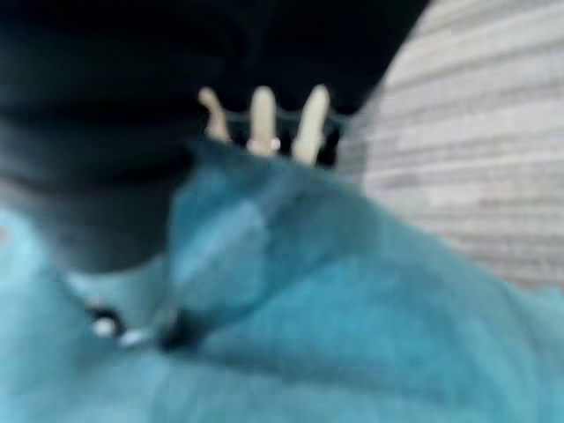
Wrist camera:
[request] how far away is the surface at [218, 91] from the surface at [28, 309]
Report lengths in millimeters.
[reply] 91mm
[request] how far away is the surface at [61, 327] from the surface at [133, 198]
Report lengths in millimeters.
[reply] 50mm
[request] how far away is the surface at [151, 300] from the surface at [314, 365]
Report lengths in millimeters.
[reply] 52mm
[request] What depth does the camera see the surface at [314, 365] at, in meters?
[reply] 0.081m
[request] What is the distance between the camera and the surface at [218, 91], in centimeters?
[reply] 9.1cm
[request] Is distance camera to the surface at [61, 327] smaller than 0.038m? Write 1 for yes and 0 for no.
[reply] 0
